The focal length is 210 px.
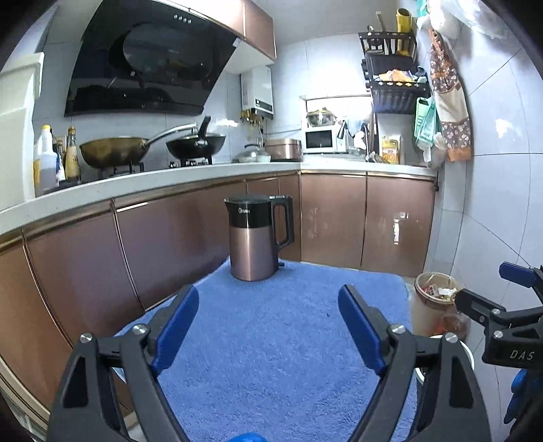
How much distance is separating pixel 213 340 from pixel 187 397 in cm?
14.7

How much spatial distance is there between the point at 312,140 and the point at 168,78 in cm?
133.3

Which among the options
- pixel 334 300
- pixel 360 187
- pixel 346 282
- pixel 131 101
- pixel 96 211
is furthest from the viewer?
pixel 360 187

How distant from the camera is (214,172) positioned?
27.07 inches

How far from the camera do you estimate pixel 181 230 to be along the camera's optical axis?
60.4 cm

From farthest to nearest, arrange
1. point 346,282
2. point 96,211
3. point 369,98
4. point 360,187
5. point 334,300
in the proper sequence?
point 369,98
point 360,187
point 346,282
point 334,300
point 96,211

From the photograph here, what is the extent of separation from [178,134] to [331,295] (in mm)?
1199

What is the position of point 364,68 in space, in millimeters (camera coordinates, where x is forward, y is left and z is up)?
(1002, -657, 1100)

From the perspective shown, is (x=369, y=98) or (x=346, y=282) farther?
(x=369, y=98)

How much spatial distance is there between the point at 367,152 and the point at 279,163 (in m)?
0.896

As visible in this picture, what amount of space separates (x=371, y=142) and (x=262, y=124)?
3.389ft

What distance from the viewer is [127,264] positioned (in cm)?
44.8

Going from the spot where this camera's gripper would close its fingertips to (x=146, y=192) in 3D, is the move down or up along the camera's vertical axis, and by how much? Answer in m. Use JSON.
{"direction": "up", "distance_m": 0.131}

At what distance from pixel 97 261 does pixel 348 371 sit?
1.891ft

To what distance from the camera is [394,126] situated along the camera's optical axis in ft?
4.449

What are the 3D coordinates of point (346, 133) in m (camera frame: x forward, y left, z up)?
(1.436, -0.610, 0.748)

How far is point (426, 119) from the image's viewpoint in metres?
0.718

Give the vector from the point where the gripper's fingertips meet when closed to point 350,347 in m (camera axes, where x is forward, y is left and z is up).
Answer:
(0.197, -0.156, -0.190)

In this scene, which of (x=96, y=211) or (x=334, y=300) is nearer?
(x=96, y=211)

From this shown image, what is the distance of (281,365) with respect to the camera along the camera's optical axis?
30.9cm

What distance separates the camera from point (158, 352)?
0.208ft

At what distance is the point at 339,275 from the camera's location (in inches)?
23.64

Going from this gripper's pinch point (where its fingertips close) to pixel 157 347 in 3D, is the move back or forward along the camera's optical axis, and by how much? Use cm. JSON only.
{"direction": "back", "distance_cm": 6.6}

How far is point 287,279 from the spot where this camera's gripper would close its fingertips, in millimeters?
492

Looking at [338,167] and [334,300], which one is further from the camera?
[338,167]

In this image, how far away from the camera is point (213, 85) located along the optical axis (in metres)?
1.040

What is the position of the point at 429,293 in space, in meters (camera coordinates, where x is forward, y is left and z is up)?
(0.748, -0.777, -0.309)
